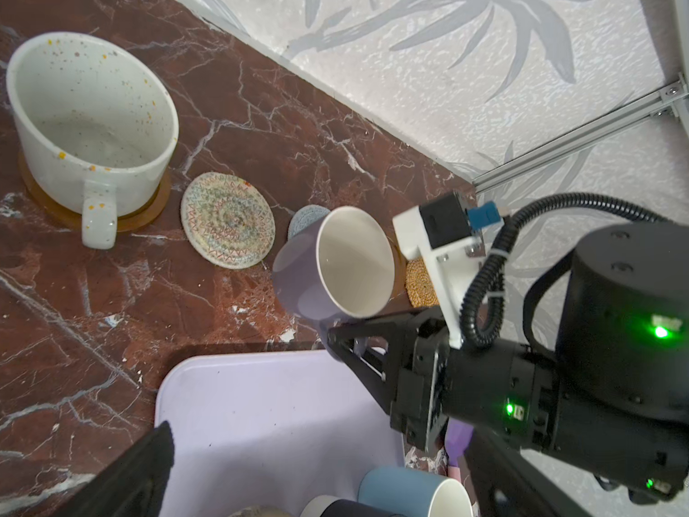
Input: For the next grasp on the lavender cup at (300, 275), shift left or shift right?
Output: Left.
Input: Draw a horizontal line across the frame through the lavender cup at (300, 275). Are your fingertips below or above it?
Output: Below.
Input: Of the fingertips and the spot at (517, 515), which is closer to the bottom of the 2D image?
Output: The spot at (517, 515).
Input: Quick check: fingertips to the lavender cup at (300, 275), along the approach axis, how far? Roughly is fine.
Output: 16 cm.
